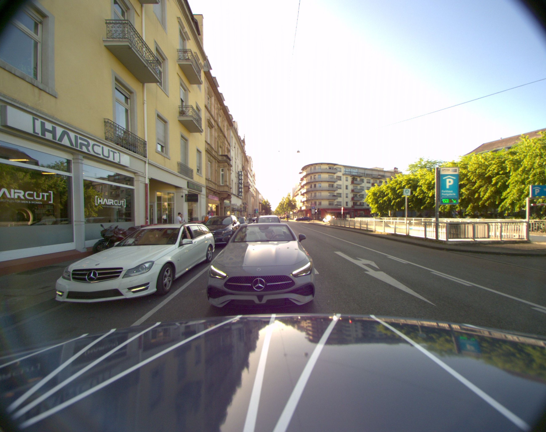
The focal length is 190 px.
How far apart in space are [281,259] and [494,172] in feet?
79.6

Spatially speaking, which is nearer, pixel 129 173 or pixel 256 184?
pixel 129 173

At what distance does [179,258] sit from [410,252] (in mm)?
9603

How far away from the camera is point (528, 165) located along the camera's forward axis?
44.4 feet

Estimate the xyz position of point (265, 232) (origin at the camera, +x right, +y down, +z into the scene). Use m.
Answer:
(-0.20, 0.35, 4.73)

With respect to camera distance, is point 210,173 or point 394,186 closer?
point 210,173

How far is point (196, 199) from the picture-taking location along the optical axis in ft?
48.0

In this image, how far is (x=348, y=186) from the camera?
65437 mm

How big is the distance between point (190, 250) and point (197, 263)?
0.64m

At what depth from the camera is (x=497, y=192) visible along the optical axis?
1721 cm

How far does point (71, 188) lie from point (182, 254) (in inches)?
210

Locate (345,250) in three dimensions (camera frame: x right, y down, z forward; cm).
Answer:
(344, 152, 916)

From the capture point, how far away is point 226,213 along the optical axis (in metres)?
27.3

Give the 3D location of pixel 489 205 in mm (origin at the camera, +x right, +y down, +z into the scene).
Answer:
(20039, -1155, 17862)

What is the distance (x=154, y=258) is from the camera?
402 centimetres

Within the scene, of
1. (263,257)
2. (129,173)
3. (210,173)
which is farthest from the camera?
(210,173)

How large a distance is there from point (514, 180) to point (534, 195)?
823cm

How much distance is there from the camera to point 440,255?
8.23m

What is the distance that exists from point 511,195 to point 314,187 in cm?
4683

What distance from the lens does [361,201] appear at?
67.7 metres

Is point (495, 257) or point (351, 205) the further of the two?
point (351, 205)

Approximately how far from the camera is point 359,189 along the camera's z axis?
65.5 meters

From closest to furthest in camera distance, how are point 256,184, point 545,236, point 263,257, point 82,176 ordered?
1. point 263,257
2. point 82,176
3. point 545,236
4. point 256,184
